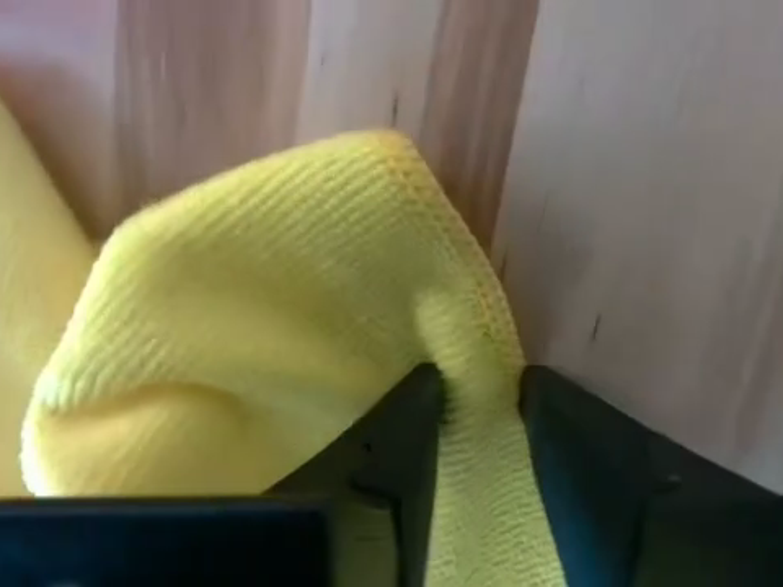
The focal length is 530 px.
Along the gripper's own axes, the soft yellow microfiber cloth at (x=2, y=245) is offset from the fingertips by 9.7 cm left, 3.0 cm up and 0.3 cm forward.
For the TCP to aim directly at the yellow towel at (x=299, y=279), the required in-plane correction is 3.6 cm left and 2.6 cm up.
